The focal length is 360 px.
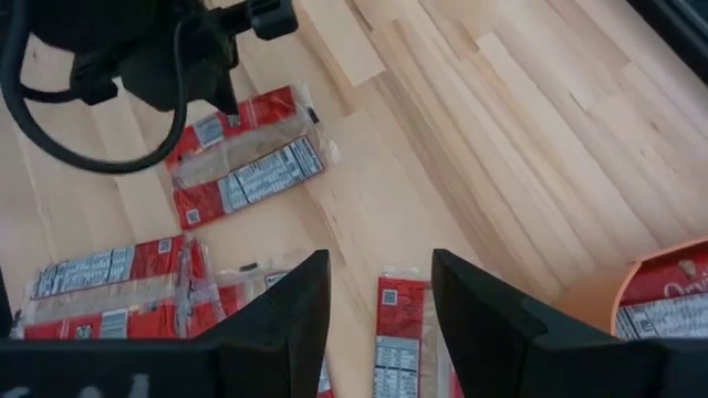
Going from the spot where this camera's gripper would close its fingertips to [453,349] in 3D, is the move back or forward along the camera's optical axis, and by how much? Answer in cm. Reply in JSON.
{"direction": "back", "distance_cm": 1.9}

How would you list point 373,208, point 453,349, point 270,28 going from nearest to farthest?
point 453,349 → point 270,28 → point 373,208

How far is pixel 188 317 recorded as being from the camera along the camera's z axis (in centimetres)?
32.6

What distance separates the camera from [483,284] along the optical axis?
0.263 ft

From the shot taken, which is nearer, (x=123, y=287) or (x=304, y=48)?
(x=123, y=287)

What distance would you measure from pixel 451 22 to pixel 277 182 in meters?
0.259

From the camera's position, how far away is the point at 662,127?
0.344 m

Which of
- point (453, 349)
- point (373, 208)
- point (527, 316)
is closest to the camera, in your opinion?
point (527, 316)

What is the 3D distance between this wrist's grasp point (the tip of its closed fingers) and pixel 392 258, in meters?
0.235

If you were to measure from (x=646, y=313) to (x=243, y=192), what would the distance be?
1.178 feet

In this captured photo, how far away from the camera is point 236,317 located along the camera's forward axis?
65 millimetres

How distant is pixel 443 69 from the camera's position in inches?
14.98

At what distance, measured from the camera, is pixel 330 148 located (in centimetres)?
37.3

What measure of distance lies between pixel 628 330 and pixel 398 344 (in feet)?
0.578

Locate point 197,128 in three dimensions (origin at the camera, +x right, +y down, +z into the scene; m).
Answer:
(-0.167, -0.081, 0.391)

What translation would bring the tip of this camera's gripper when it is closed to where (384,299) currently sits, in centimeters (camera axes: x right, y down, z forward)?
(2.1, 6.9, 21.6)

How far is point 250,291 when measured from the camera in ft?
1.098

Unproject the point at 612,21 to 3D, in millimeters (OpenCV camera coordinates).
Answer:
(276, -191, 373)

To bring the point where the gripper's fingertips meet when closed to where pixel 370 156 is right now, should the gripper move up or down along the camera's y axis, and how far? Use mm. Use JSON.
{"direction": "up", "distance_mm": 66}

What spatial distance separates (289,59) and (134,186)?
220 millimetres

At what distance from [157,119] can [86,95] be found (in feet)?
0.432

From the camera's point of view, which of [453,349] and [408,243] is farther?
[408,243]

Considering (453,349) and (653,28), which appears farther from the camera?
(653,28)

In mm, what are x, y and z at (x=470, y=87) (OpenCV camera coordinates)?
(126, -120, 372)

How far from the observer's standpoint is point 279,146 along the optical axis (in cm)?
37.5

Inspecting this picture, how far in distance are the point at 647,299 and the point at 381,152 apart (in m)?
0.253

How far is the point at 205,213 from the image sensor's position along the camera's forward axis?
14.28 inches
